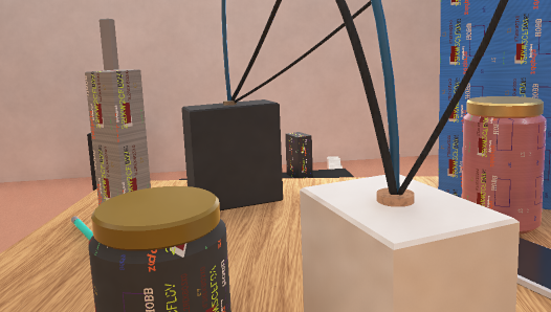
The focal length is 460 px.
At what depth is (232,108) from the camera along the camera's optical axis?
22.70 inches

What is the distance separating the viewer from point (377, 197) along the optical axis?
0.929ft

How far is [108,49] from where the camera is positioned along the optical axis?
5.437ft

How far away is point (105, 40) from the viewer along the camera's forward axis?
165.0cm

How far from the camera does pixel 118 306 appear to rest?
0.887 ft

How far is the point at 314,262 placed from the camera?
1.021 feet

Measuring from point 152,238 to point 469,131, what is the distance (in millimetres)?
372

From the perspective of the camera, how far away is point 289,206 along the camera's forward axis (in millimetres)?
606

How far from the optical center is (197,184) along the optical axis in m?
0.580

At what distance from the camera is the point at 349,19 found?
26.5cm

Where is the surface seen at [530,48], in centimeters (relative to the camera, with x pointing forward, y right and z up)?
(53.5, 29.3, 12.5)

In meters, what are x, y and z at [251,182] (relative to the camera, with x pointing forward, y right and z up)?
(0.607, -0.032, -0.034)

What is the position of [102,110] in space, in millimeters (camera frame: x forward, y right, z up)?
(462, -178, 47)

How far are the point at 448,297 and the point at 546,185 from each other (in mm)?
394

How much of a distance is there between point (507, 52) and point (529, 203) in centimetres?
18.3
